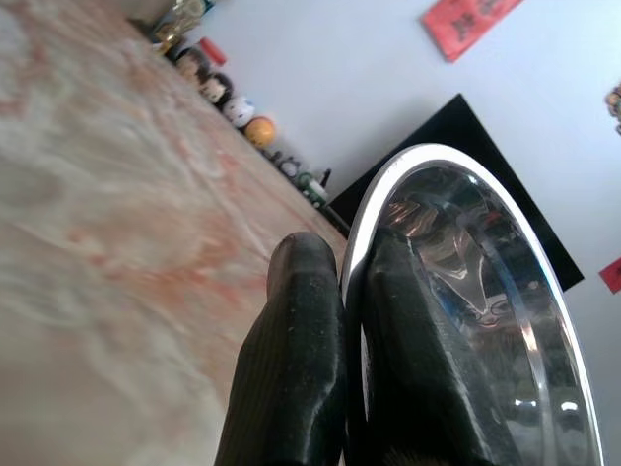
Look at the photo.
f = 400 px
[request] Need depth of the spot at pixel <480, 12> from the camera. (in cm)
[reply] Roughly 137.1 cm.
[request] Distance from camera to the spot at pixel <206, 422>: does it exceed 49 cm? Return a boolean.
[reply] false
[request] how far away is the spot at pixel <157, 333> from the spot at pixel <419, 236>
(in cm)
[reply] They're about 22.5 cm apart.
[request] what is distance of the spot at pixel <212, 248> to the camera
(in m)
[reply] Roughly 0.447 m.
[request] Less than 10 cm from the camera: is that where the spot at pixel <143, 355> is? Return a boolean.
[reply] false
